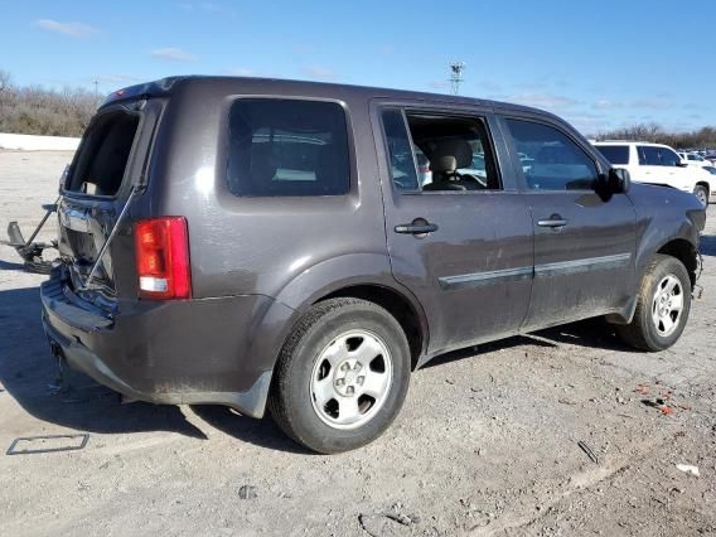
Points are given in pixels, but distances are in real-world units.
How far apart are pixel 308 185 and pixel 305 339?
76 centimetres

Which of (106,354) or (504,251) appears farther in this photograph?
(504,251)

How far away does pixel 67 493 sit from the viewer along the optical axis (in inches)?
123

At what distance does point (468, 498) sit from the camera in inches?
121

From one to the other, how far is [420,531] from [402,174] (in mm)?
1845

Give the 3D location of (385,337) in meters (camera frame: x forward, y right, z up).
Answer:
(3.51, 0.14, -0.36)

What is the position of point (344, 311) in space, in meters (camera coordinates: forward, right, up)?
(3.34, -0.07, -0.22)

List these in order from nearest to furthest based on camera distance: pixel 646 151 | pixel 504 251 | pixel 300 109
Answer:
pixel 300 109, pixel 504 251, pixel 646 151

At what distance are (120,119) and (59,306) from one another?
1034 mm

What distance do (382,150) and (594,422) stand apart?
2.03m

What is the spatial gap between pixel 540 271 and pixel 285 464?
199 cm

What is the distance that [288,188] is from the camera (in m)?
3.24

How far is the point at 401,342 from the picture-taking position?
359 cm

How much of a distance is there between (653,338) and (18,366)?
472 cm

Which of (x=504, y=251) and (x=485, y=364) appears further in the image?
(x=485, y=364)

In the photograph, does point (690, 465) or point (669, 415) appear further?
point (669, 415)

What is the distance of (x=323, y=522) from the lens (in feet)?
9.47

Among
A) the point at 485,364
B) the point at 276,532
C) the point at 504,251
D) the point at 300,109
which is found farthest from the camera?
the point at 485,364

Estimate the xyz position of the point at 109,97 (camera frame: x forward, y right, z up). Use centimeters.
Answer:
(373, -139, 96)

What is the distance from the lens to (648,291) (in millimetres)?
4998

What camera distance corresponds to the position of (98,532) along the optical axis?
2.81 metres

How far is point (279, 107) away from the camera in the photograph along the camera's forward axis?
10.8ft

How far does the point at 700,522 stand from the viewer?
289 cm
